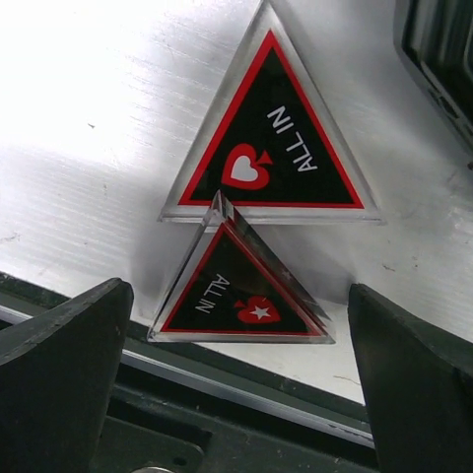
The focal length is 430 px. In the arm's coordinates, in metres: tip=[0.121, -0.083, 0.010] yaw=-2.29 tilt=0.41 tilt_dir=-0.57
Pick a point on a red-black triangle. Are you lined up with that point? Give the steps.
Red-black triangle: at (270, 162)
Where the gripper would land: (237, 290)
Offset right in the image ≈ 0.010 m
Offset up in the image ≈ 0.046 m
Image right, in the arm's axes = (cos(yaw), sin(yaw)) = (cos(-2.29), sin(-2.29)) = (-0.659, -0.752)
Image up, in the arm's axes = (-sin(yaw), cos(yaw)) = (0.752, -0.659)
Move = offset right × image right + offset up × image up = 0.010 × (-0.659, -0.752) + 0.046 × (0.752, -0.659) = (0.028, -0.038) m
New position = tip + move = (0.121, -0.083) + (0.028, -0.038) = (0.149, -0.121) m
Length of the move = √(0.028² + (-0.038)²) = 0.047 m
Lined up (within 0.02 m)? 0.047 ≥ 0.02, so no
